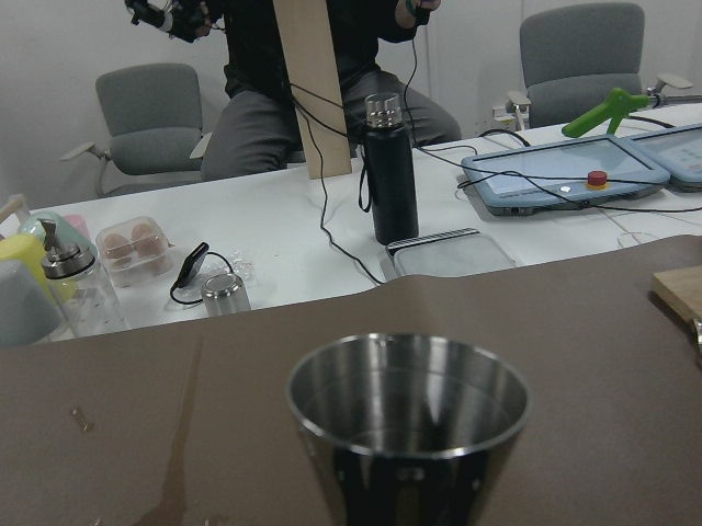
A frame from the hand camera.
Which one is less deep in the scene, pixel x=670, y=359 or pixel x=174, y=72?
pixel x=670, y=359
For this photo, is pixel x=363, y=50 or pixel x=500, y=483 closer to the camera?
pixel x=500, y=483
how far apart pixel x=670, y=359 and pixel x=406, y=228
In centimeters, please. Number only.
44.7
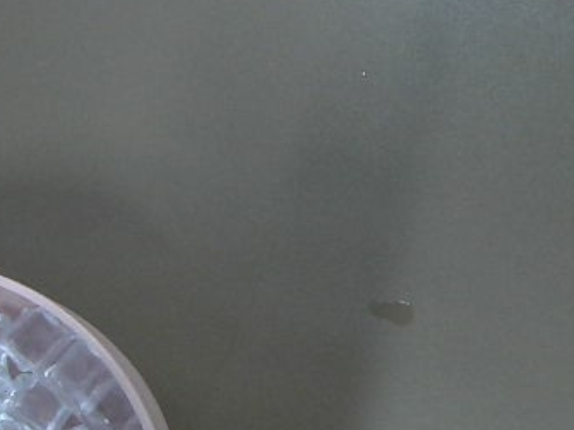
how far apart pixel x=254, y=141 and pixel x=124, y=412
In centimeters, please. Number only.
14.3
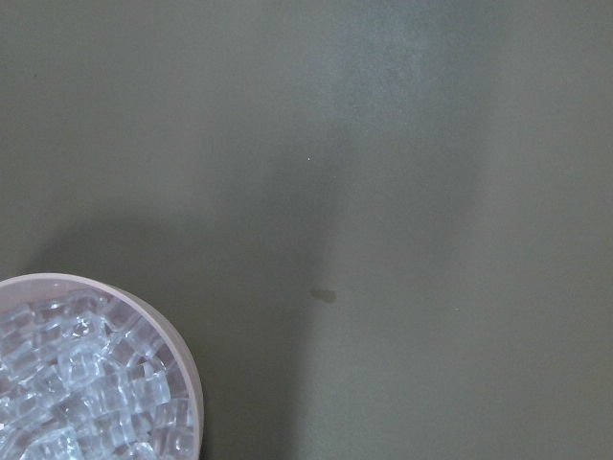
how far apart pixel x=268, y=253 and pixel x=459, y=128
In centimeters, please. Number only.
19.6
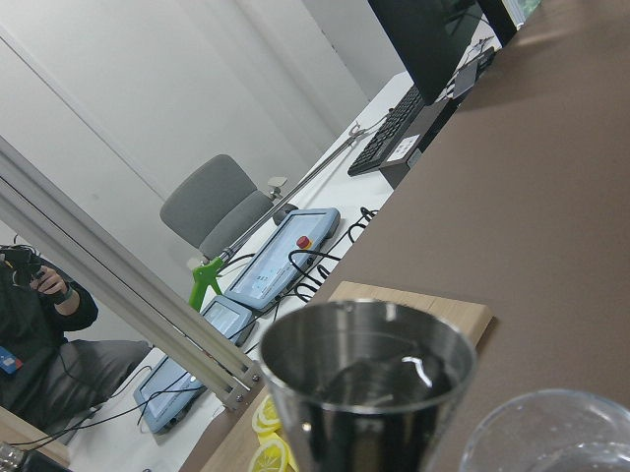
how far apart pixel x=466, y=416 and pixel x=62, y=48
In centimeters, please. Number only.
247.8
